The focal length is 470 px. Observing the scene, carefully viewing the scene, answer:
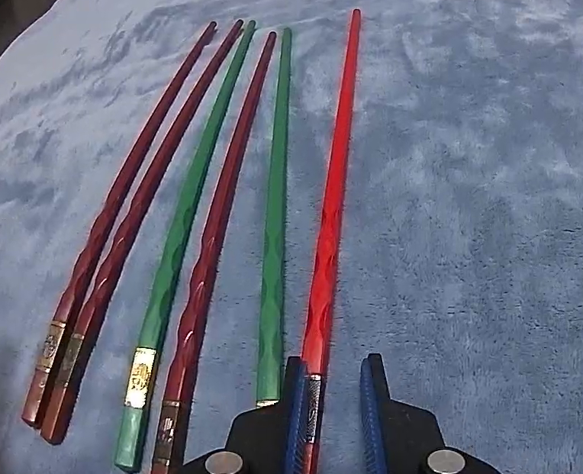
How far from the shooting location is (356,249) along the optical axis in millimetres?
156

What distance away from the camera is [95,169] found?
0.214m

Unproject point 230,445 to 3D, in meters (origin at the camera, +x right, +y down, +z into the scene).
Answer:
(-0.013, 0.041, 0.087)

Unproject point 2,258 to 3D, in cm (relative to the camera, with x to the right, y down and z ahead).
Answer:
(-13.7, 0.9, 19.3)

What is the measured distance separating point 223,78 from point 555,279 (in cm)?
18.2

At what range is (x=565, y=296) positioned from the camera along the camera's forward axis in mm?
127

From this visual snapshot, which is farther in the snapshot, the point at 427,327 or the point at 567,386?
the point at 427,327

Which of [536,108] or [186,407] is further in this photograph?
[536,108]

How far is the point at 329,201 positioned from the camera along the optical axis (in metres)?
0.168

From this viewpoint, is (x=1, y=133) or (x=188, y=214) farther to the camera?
(x=1, y=133)

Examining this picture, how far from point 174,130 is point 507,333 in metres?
0.165

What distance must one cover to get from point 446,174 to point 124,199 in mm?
132

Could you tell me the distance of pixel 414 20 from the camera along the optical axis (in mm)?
231

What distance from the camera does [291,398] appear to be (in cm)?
10.3

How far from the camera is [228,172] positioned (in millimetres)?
188

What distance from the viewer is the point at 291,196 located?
0.575 ft

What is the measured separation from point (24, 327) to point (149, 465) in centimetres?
8.3
